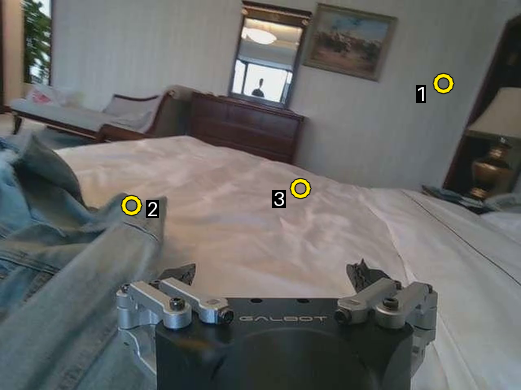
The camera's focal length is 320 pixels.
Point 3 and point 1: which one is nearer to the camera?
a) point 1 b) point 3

b) point 3

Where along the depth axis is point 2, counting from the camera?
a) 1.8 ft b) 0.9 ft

a) 1.8 ft

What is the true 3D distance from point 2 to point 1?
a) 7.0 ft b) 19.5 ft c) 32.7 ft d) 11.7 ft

d) 11.7 ft

